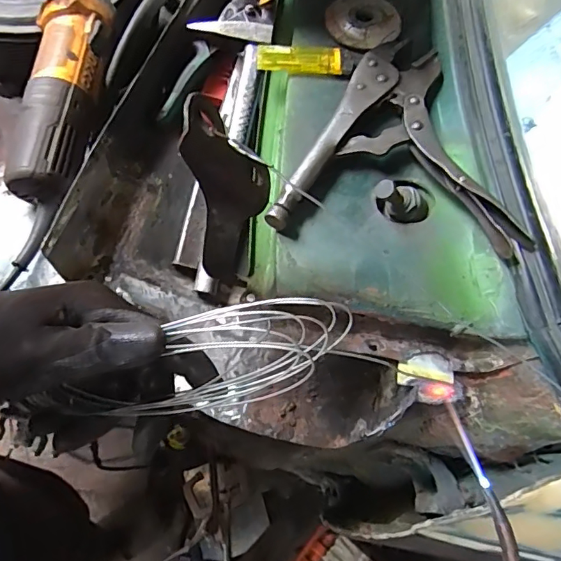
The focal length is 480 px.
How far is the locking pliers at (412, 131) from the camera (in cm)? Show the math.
Opposite edges: (265, 220), (518, 222)
True span parallel to the image plane ~ 19.2 cm
Apparent span = sqrt((518 - 265)**2 + (222 - 220)**2) = 253 px
Distance = focal length * true span / apparent span = 480 * 19.2 / 253 = 36.4 cm
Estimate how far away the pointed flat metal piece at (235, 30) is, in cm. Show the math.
Opposite edges: (187, 24), (272, 35)
True span parallel to the image plane ~ 8.6 cm
Apparent span = sqrt((272 - 187)**2 + (35 - 24)**2) = 86 px
Distance = focal length * true span / apparent span = 480 * 8.6 / 86 = 48.0 cm
